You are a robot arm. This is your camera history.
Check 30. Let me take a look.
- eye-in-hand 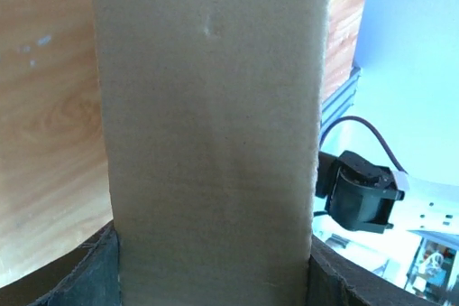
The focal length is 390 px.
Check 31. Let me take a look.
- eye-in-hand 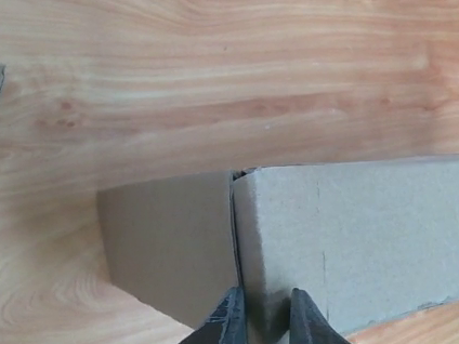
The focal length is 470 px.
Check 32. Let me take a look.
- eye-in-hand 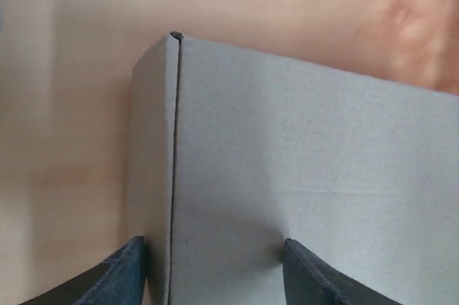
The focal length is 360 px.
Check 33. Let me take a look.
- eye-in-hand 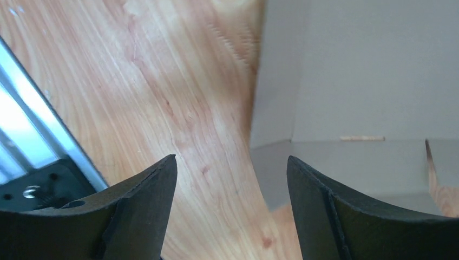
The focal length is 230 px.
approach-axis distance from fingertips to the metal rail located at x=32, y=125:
0.04 m.
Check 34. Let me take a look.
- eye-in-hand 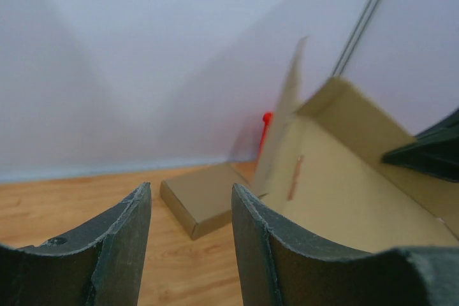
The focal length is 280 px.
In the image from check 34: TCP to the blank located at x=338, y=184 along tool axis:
0.09 m.
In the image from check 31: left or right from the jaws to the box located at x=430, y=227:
Right.
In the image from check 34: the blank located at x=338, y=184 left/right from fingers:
0.17 m right.
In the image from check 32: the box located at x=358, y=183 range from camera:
0.17 m.
